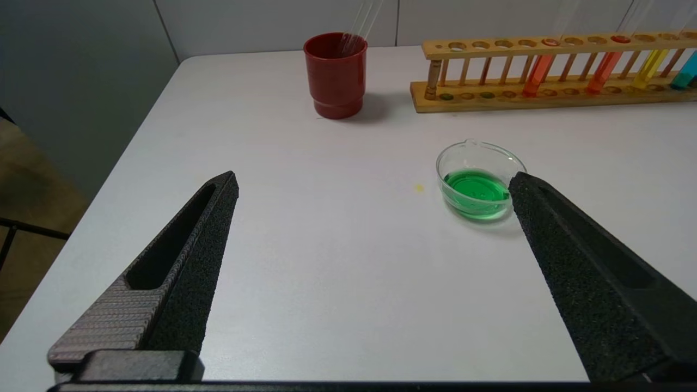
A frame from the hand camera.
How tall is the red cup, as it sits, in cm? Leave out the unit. 9.0
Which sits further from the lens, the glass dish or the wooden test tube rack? wooden test tube rack
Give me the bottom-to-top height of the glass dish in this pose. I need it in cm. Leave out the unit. 3.8
